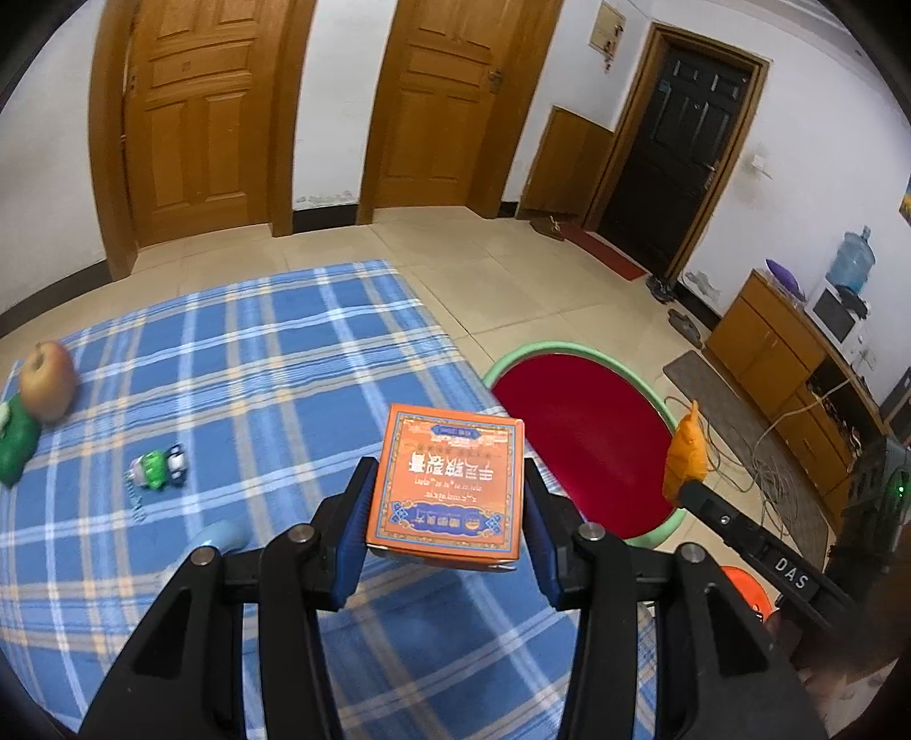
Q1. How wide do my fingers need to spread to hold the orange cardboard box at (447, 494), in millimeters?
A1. Best guess: 44 millimeters.

